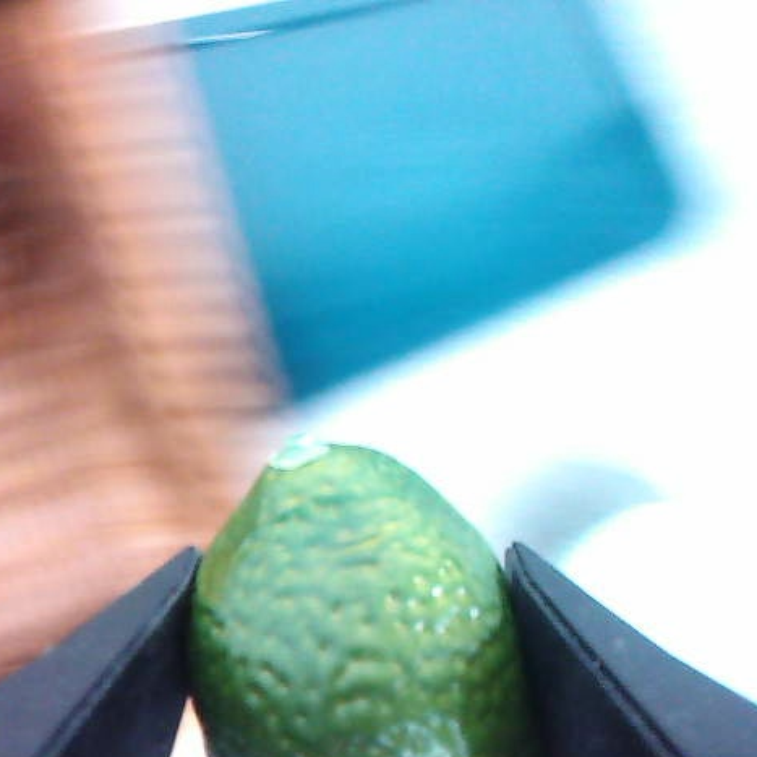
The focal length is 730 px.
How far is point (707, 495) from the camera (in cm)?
32.3
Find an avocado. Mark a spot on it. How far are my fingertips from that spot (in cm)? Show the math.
Where the fingertips would meet: pixel (363, 566), depth ≈ 12.3 cm
Avocado: pixel (359, 626), depth ≈ 9.6 cm
Ahead = object depth - fingertip depth = 9.6 - 12.3 = -2.7 cm
Right of the fingertips ≈ -0.1 cm
Down from the fingertips ≈ 0.1 cm
Straight-line distance = √(ahead² + right² + down²) = √((-2.7)² + (-0.1)² + 0.1²) = 2.7 cm
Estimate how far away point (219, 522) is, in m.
0.231
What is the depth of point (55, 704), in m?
0.078
